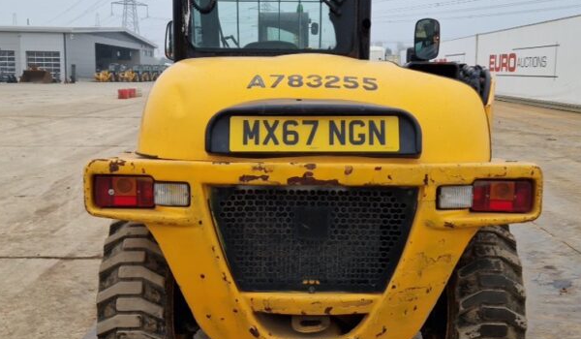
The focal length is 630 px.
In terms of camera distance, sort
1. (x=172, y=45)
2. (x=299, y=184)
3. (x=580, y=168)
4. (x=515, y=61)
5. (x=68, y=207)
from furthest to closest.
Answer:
(x=515, y=61), (x=580, y=168), (x=68, y=207), (x=172, y=45), (x=299, y=184)

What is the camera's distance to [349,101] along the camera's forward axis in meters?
2.62

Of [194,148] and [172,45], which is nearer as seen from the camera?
[194,148]

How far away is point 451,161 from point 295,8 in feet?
5.95

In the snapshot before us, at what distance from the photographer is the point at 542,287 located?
4886mm

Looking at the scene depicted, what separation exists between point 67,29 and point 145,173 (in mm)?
65564

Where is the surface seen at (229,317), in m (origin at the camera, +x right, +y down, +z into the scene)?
(-0.25, 0.62, 2.66)

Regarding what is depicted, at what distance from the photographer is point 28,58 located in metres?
62.7

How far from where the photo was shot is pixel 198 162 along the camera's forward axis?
2.51 meters

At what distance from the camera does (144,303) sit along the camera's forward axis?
110 inches

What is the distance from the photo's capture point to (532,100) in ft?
86.8

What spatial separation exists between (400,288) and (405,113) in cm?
73

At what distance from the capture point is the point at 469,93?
2.90 metres

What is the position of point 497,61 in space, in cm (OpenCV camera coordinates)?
(1011, -528, 3046)

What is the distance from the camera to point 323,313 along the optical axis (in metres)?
2.63

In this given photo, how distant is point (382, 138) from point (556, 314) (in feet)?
8.54

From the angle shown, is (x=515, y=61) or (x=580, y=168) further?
(x=515, y=61)

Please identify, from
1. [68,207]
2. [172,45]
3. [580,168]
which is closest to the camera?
[172,45]

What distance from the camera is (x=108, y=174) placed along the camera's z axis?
2557 mm

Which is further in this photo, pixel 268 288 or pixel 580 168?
pixel 580 168

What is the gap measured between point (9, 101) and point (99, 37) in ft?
135

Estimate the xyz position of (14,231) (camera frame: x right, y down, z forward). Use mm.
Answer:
(-2825, 627, 6497)

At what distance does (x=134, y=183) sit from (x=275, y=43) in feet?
5.78
